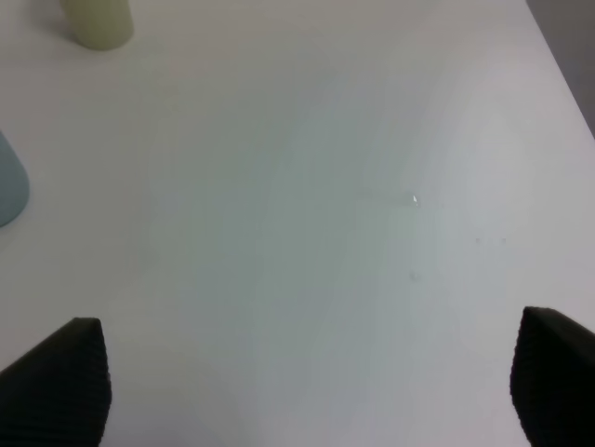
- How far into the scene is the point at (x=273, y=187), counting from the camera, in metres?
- Somewhere near 0.439 metres.
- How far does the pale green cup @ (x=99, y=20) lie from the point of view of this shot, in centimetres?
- Depth: 50.7 centimetres.
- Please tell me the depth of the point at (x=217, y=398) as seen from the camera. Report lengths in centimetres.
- Somewhere near 34.0 centimetres.
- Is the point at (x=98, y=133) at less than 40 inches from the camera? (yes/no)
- Yes.
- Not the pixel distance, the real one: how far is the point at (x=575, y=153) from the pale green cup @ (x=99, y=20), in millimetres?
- 423 millimetres
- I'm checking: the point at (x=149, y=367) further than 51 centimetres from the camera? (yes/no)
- No.
